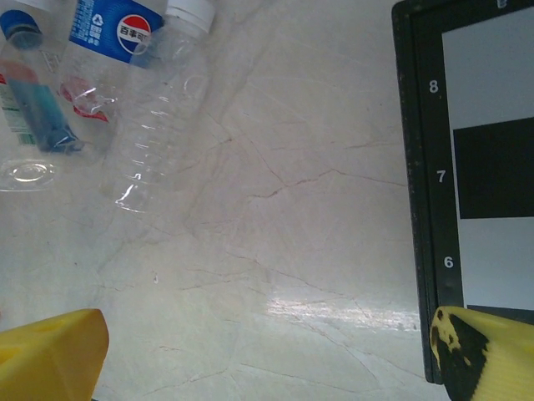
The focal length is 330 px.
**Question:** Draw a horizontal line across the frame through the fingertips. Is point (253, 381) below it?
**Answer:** yes

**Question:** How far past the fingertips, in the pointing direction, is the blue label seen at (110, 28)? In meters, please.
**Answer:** 0.188

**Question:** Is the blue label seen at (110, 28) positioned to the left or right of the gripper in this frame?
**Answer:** left

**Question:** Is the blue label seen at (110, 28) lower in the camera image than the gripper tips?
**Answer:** no

